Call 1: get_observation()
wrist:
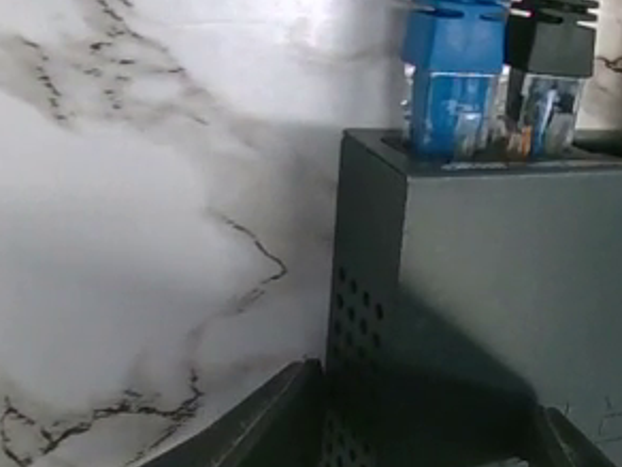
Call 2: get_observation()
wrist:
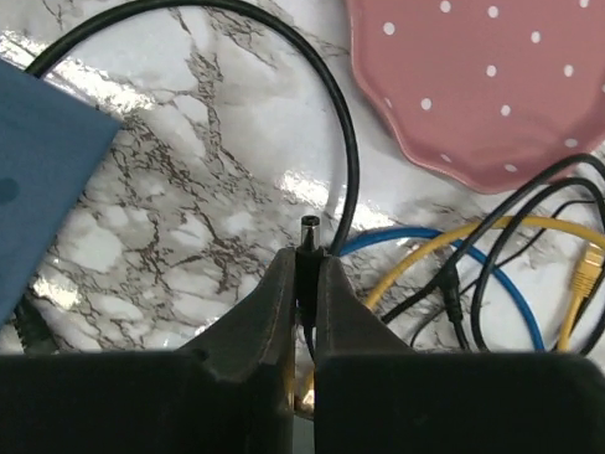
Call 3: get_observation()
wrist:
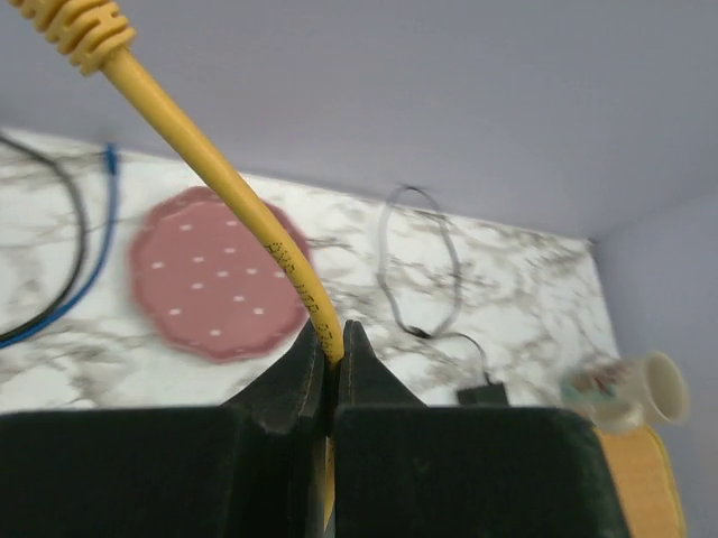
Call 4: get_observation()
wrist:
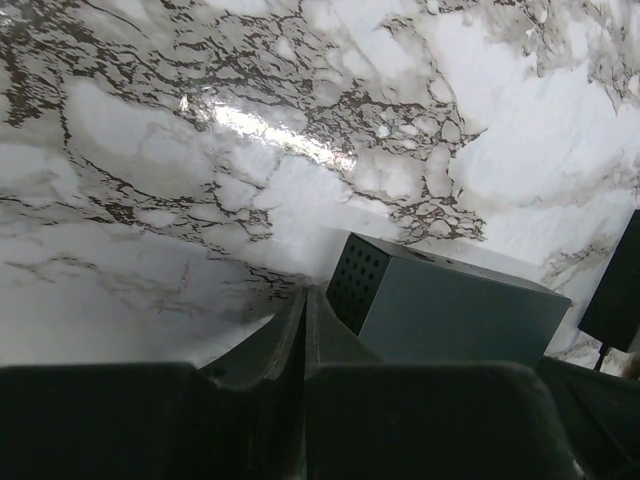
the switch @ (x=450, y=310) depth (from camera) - 16.5 centimetres
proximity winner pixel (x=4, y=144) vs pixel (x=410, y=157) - pixel (x=4, y=144)
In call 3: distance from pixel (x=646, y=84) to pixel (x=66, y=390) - 62.2 centimetres
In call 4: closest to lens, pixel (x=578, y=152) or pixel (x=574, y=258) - pixel (x=578, y=152)
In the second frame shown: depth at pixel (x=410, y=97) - 25.3 centimetres
